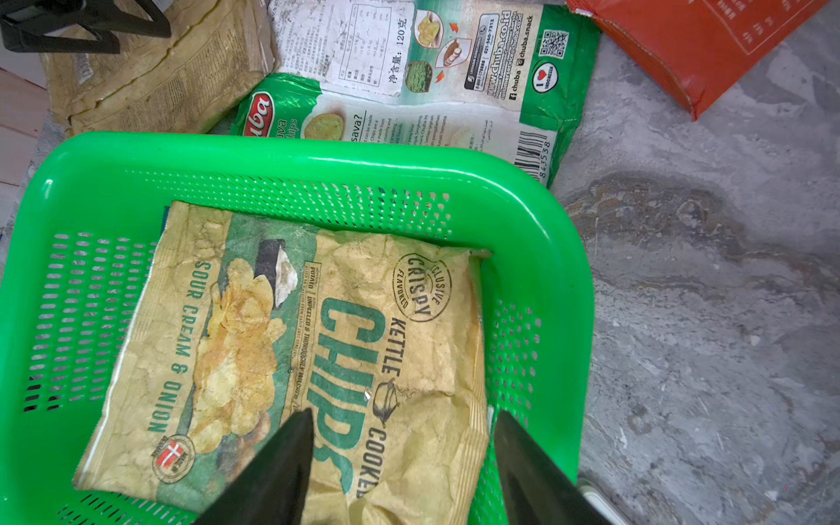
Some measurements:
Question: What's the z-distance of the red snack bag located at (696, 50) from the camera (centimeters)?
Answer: 18.7cm

